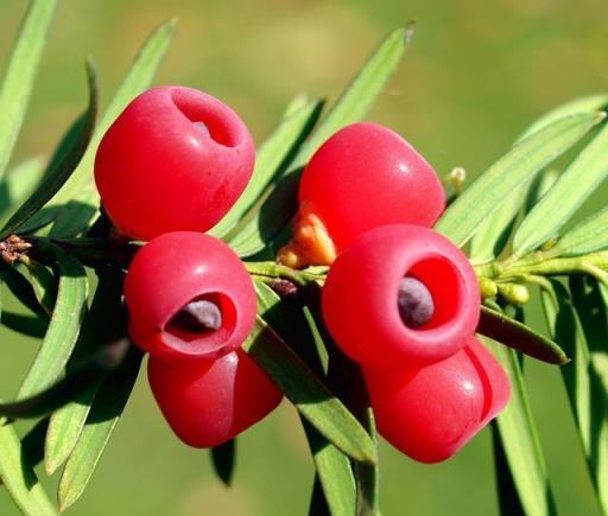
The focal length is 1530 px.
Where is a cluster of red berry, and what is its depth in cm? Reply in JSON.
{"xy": [337, 229], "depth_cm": 10.2}
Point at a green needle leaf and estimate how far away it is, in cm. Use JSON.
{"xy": [329, 126], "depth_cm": 11.6}
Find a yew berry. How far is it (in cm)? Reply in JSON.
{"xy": [360, 192], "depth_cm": 10.1}
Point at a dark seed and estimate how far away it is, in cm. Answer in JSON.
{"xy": [415, 303], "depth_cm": 9.4}
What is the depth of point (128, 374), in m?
0.099
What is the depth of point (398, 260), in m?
0.092
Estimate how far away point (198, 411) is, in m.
0.097
